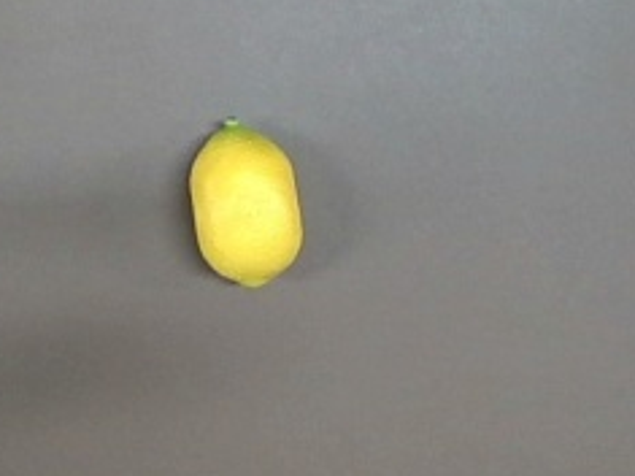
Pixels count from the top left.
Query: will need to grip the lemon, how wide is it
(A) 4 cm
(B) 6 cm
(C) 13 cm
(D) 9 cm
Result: (B)
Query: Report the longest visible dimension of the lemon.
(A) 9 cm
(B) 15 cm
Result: (A)
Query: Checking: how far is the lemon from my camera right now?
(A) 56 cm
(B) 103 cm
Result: (A)
